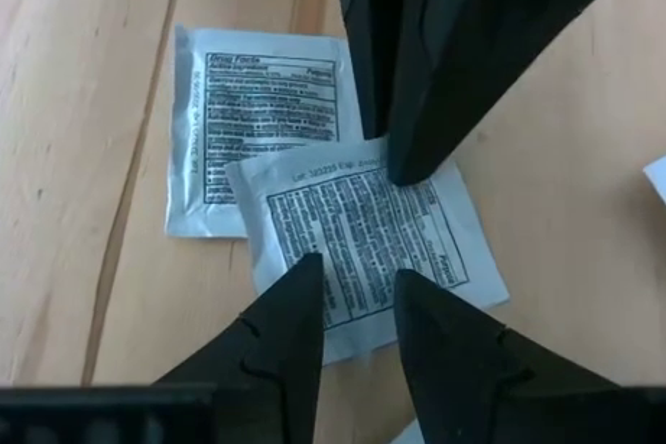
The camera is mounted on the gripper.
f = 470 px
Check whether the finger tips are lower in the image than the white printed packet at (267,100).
Yes.
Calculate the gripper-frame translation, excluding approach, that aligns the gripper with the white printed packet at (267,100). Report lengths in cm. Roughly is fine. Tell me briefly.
That's 2cm to the left and 4cm up.
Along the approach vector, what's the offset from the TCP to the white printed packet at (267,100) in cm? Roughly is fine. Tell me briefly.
3cm or so.
